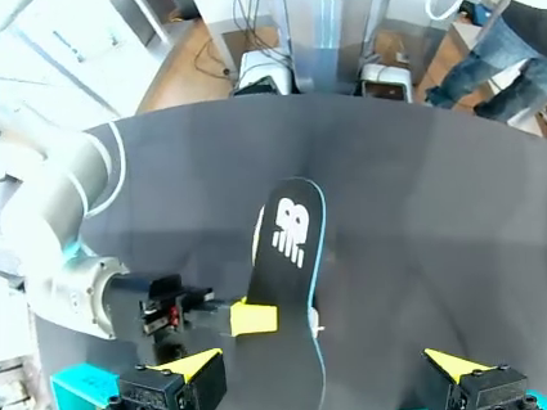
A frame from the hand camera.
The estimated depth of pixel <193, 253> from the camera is 514 mm.
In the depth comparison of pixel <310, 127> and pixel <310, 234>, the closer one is pixel <310, 234>.
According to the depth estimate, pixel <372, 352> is 409 mm from the camera.
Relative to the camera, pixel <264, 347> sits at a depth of 231 mm.
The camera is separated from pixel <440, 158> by 471 mm.
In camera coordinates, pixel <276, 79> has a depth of 1077 mm.
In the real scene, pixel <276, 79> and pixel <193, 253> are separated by 857 mm, point to point.
